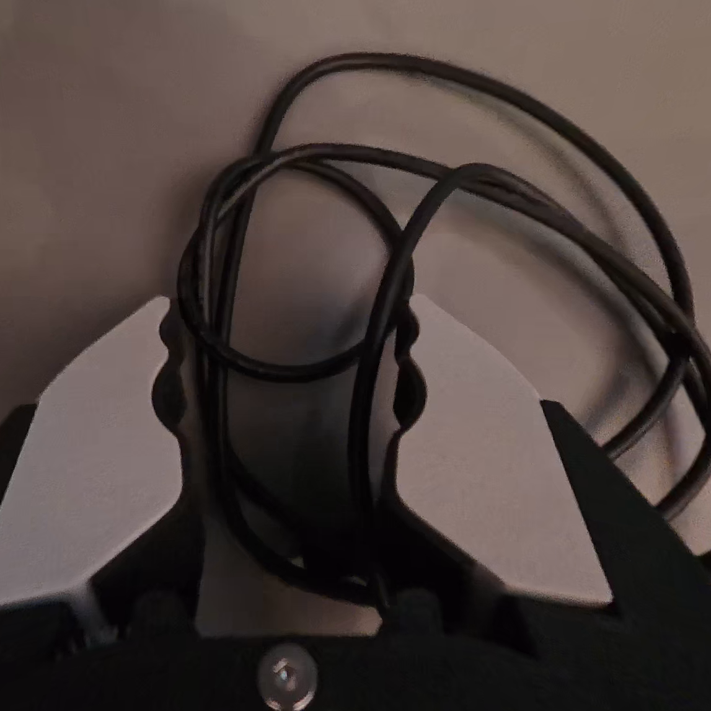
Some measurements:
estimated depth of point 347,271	0.16 m
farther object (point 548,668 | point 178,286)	Point 178,286
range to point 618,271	0.16 m
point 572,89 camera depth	0.19 m
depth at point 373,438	0.15 m
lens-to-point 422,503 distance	0.08 m
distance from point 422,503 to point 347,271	0.09 m
